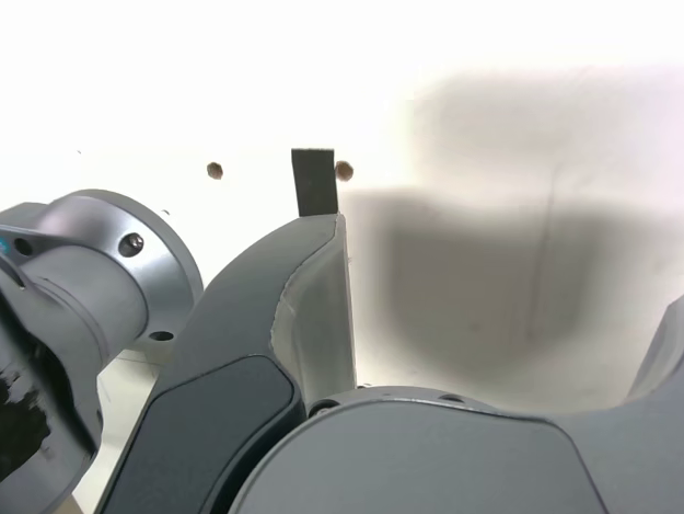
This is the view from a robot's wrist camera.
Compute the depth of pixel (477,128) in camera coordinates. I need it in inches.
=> The camera is 6.6 in from pixel (477,128).
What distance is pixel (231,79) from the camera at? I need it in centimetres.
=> About 18.3 cm from the camera.
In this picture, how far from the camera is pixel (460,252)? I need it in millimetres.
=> Roughly 196 mm from the viewpoint.
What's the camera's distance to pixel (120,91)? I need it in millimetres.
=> 198 mm from the camera.
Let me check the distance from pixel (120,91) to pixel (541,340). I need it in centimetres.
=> It comes to 23.3 cm.
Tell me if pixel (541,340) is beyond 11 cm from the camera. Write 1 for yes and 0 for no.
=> 1
